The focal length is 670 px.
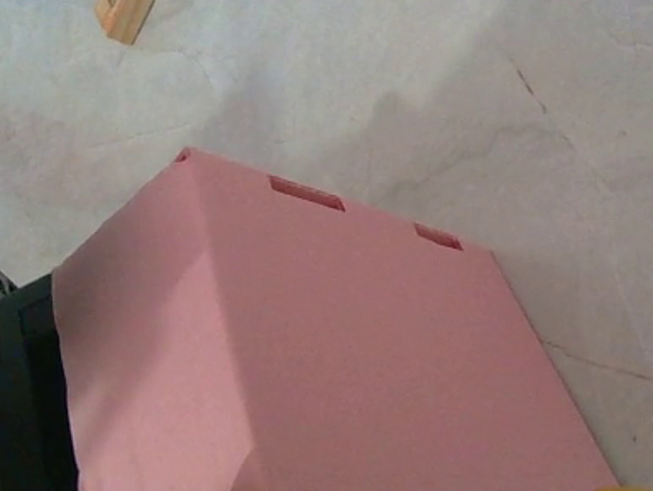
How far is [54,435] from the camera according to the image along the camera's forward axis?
133 millimetres

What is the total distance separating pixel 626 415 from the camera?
15.4cm

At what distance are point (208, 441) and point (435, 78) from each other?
0.494 ft

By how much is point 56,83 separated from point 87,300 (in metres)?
0.343

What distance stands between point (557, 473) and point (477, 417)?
0.077 feet

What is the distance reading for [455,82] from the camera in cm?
20.8

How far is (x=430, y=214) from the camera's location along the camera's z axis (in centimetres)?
20.7

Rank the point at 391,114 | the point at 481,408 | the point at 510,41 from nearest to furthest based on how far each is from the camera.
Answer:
the point at 481,408, the point at 510,41, the point at 391,114

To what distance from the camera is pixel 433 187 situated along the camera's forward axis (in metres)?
0.208

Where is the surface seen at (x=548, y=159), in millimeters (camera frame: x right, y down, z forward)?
(62, -24, 180)

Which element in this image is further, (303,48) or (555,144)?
(303,48)

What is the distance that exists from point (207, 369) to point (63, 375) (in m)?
0.057

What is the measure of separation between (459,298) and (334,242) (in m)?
0.040

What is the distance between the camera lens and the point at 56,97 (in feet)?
1.430

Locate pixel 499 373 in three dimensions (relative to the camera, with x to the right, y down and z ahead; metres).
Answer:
(0.041, 0.030, 0.151)

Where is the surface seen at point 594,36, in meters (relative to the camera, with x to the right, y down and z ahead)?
(0.073, -0.056, 0.176)

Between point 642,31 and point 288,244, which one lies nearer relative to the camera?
point 288,244

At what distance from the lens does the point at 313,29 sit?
0.860 ft

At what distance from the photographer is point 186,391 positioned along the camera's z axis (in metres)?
0.107

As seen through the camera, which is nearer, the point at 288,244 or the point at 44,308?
the point at 288,244

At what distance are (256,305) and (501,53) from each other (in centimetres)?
12.6

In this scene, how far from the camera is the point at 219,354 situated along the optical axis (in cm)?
10.4

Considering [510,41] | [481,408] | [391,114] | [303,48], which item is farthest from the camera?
[303,48]
